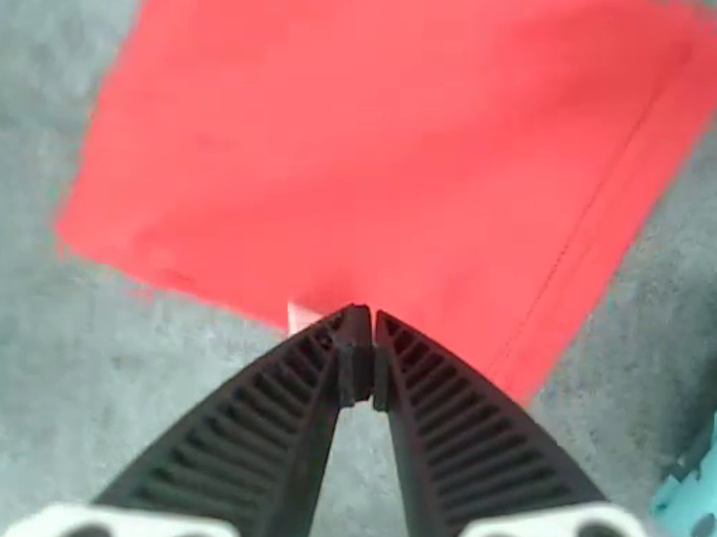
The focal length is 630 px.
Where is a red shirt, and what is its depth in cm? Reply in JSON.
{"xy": [372, 108], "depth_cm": 21.8}
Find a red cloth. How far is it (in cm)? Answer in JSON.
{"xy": [512, 166], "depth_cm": 22.4}
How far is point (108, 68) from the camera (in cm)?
21.4
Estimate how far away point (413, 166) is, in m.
0.224
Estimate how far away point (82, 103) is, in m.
0.218
